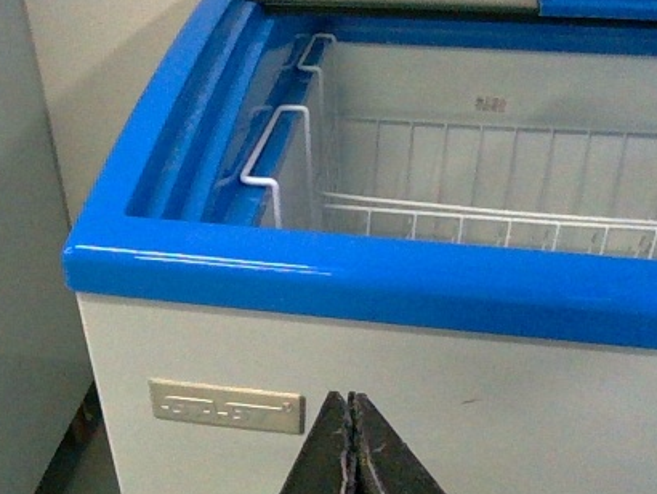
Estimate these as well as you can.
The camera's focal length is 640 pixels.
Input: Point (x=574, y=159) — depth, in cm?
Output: about 76.1 cm
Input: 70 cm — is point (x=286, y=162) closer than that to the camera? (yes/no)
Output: yes
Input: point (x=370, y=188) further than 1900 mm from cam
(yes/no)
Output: no
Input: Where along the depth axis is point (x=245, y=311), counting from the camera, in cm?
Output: about 24.9 cm
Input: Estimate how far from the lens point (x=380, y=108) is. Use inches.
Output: about 29.3 in
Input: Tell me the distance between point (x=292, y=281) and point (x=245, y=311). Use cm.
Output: about 2.6 cm
